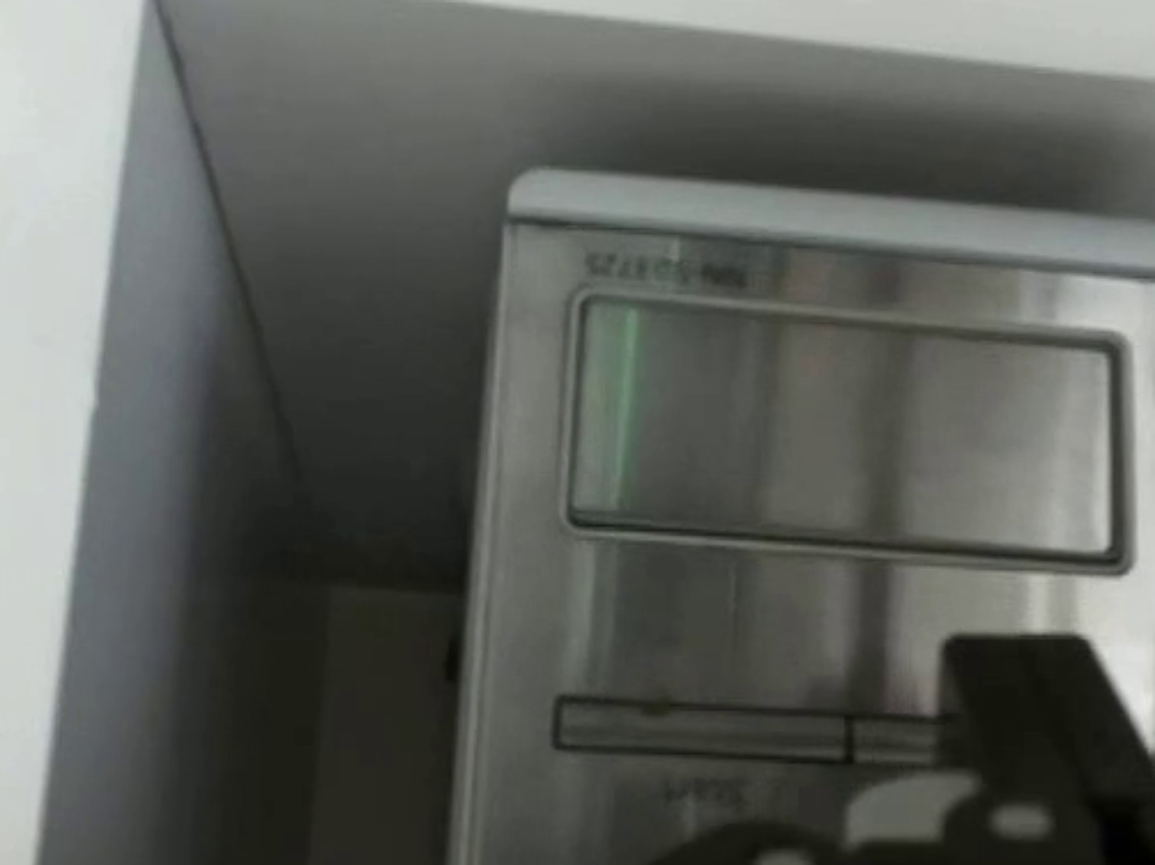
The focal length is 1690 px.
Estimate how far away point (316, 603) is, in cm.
51.1
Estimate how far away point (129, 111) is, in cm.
18.7
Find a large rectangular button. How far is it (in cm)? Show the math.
Position in the image: (610, 728)
Edge pixels: (554, 723), (848, 737)
Apparent size = sqrt((848 - 554)**2 + (737 - 723)**2) = 294 px
Actual size ~ 3.4 cm
Distance = focal length * actual size / apparent size = 1690 * 3.4 / 294 = 19.5 cm
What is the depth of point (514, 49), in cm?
20.2
